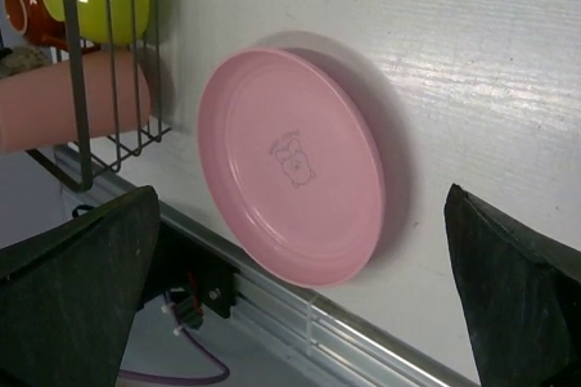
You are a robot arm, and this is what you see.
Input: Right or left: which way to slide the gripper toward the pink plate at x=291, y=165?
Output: left
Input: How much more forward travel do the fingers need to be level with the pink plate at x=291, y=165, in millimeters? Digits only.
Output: 170
